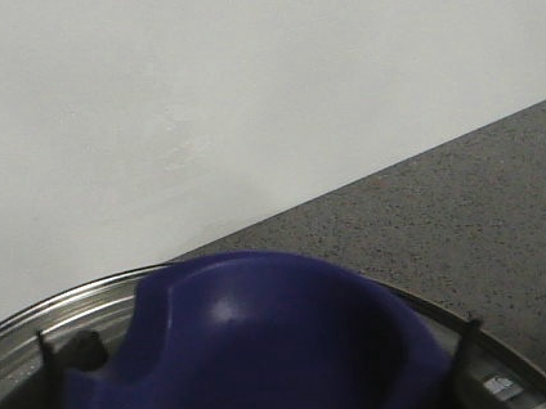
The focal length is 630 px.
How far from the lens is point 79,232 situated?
0.393 meters

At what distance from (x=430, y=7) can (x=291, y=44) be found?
12.5cm

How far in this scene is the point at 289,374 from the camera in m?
0.117

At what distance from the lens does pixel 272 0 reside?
0.390m

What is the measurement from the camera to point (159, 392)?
0.354 ft

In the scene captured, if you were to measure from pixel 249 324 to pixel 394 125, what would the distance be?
41.5 cm

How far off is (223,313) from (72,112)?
0.849ft

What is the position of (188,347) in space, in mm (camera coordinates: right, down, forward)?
(-16, 26, 117)

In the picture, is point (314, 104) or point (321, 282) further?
point (314, 104)

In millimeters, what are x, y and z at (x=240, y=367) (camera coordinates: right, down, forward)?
(-6, 30, 117)

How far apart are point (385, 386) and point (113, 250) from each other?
0.328 meters

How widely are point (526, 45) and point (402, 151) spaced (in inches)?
5.87

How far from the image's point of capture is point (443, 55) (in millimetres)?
508

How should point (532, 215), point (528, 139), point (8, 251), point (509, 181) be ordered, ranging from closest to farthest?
point (8, 251) → point (532, 215) → point (509, 181) → point (528, 139)

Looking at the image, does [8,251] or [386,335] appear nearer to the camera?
[386,335]

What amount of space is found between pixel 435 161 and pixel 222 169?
0.669ft

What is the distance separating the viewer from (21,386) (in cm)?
9.2

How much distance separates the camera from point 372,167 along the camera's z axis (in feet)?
1.728

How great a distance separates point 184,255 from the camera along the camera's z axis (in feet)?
1.476

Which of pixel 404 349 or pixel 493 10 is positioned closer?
pixel 404 349

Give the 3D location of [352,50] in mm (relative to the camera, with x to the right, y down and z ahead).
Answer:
(56, -109, 449)

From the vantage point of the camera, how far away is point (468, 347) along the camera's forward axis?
0.366ft

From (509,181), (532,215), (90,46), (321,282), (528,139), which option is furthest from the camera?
(528,139)
